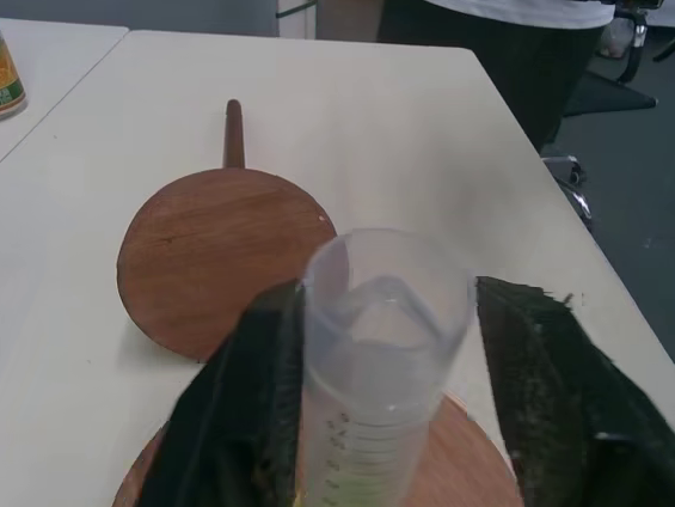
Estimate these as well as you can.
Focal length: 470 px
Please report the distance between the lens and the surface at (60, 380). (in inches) 7.8 in
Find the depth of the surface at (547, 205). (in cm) 31.6 cm
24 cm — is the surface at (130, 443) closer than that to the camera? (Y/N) Y
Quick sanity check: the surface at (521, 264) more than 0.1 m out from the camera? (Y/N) Y
